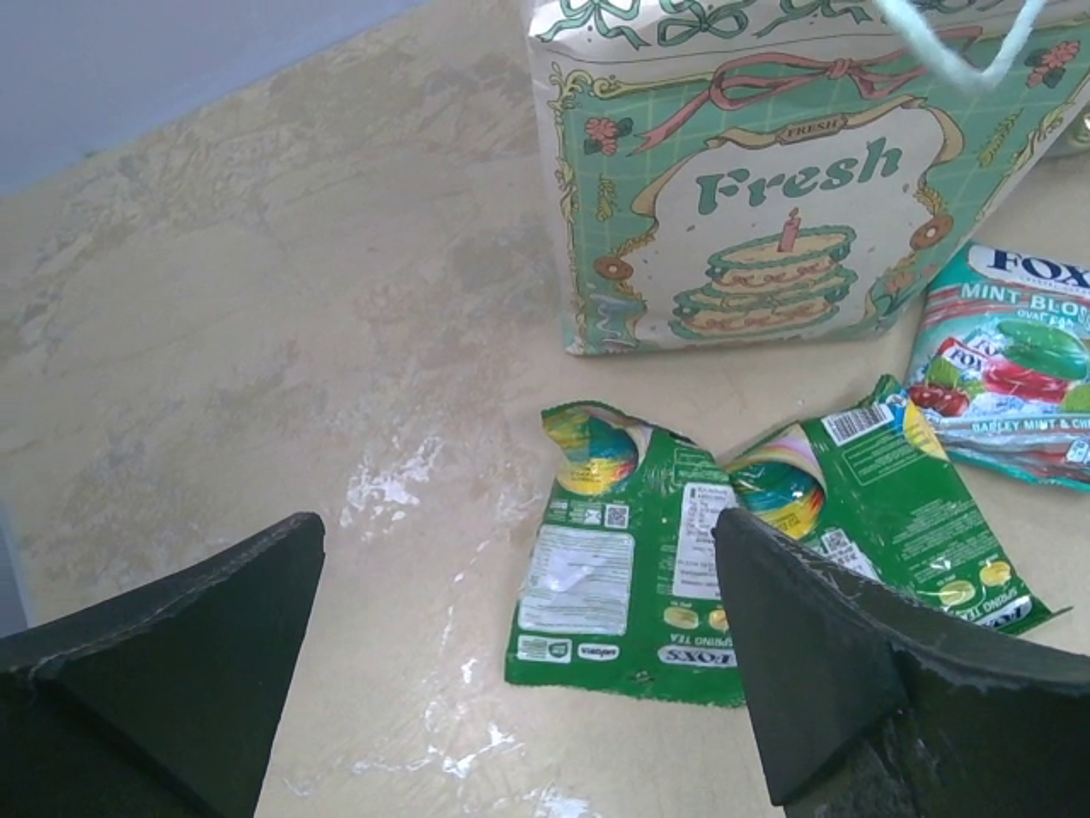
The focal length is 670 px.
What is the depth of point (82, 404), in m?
0.435
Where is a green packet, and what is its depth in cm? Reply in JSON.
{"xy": [622, 554], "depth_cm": 34.7}
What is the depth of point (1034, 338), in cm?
37.3
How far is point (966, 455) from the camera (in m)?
0.378
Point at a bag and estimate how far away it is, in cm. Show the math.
Position in the image: (767, 188)
Endpoints: (545, 178), (1021, 178)
Apparent span = 1021 - 545 = 476 px
Physical span ≈ 20.0 cm
Depth = focal length × physical span / apparent span = 670 × 20.0 / 476 = 28.2 cm
